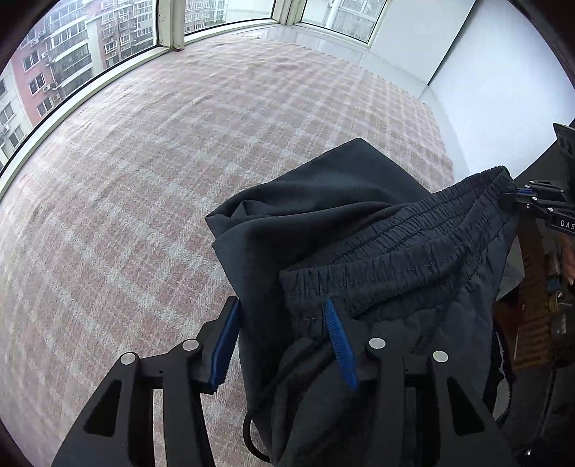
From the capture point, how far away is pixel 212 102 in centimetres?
26.0

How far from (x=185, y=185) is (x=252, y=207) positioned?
81 mm

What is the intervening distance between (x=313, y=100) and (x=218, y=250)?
303mm

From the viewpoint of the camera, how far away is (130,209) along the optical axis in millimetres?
172

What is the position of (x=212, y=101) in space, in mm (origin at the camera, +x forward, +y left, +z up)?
(262, 104, 202)

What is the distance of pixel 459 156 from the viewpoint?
365 millimetres

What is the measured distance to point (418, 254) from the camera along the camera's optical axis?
14.5 centimetres

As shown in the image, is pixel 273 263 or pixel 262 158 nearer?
pixel 273 263

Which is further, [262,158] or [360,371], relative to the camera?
[262,158]

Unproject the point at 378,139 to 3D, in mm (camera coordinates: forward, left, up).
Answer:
(292, -146, 156)

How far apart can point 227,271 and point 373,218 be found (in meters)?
0.12

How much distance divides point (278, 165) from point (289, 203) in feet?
0.24

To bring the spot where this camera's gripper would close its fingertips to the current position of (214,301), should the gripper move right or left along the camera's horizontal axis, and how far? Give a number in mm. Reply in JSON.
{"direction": "left", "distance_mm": 53}

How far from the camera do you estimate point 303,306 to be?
13.9 centimetres

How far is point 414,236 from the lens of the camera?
0.506 ft

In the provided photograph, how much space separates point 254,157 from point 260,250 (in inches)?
5.10

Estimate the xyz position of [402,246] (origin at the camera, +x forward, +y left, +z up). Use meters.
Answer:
(0.151, -0.090, -0.005)

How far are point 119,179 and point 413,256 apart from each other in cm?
28.8

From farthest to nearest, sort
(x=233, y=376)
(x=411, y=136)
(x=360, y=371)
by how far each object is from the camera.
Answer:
(x=411, y=136)
(x=233, y=376)
(x=360, y=371)

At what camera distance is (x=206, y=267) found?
16.6 cm

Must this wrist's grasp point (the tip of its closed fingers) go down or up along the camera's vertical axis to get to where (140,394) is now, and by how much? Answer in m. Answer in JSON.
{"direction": "down", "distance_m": 0.020}

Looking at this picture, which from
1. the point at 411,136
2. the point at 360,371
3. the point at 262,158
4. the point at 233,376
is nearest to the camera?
the point at 360,371

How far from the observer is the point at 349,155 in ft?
0.71

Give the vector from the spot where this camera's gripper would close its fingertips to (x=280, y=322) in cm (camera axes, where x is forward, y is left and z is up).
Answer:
(0.5, 0.2, -1.9)

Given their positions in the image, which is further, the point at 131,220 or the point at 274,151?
the point at 274,151

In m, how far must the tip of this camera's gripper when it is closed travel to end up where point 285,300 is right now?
0.01

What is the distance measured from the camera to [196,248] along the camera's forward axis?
17.1cm
